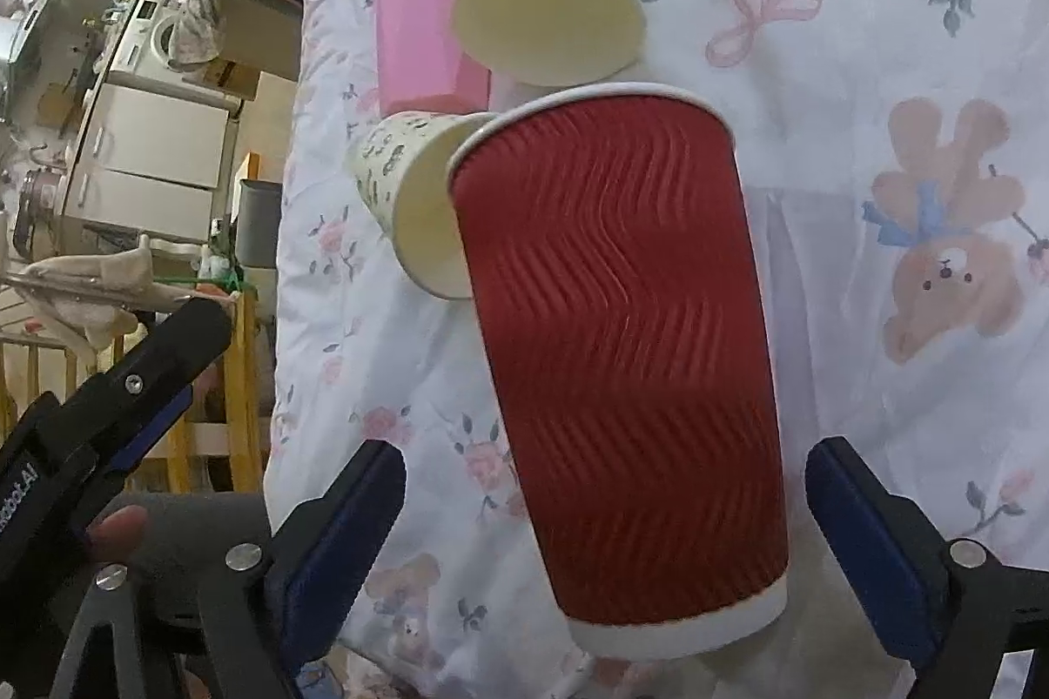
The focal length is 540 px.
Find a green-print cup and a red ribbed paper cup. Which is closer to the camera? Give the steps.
Green-print cup: at (550, 10), depth: about 17.4 cm
Red ribbed paper cup: at (599, 203), depth: about 11.6 cm
Depths: 11.6 < 17.4
Closer to the camera: red ribbed paper cup
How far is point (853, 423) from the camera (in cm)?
13.3
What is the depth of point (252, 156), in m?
1.788
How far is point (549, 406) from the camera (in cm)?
11.6
